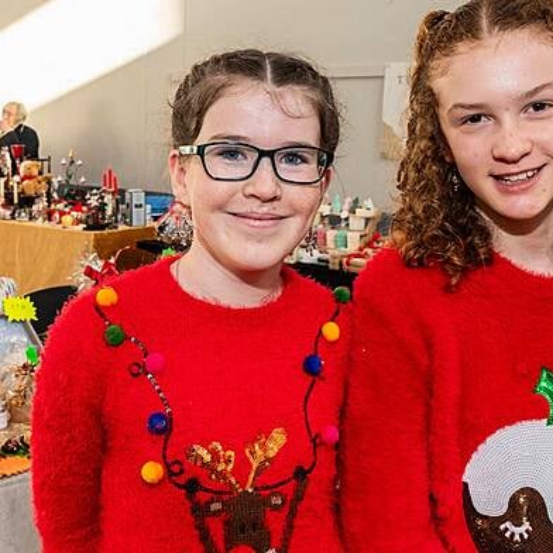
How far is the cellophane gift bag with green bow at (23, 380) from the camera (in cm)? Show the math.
Endpoints: (29, 346), (16, 422)
Physical size ≈ 19.6 cm
Size in the image = sqrt((29 - 16)^2 + (422 - 346)^2) = 77 px
Focal length ≈ 830 px
Distance from the camera = focal length * physical size / size in the image = 830 * 19.6 / 77 = 211.3 cm
